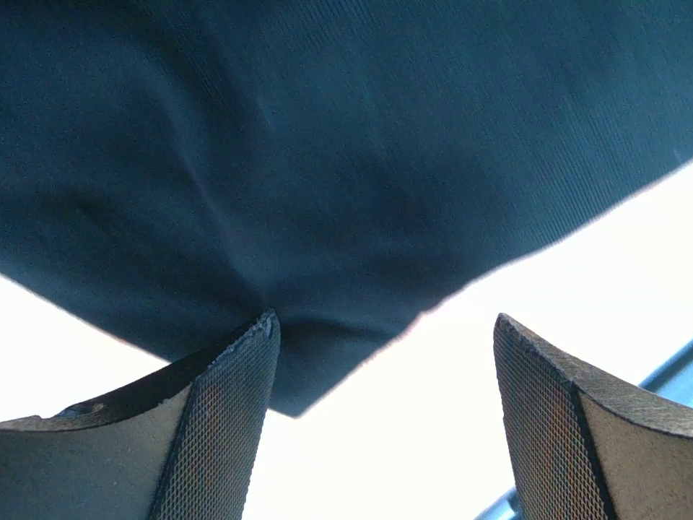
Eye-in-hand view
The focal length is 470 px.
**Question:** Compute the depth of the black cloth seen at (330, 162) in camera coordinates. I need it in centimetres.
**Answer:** around 13.1 centimetres

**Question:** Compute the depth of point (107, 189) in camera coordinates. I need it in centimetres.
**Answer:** around 12.8 centimetres

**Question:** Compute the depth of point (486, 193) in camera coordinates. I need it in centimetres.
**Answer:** around 14.7 centimetres

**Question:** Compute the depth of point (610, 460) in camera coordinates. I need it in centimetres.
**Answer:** around 6.7 centimetres

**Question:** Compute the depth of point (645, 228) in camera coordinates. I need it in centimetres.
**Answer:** around 18.4 centimetres

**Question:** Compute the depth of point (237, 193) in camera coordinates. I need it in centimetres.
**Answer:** around 13.4 centimetres

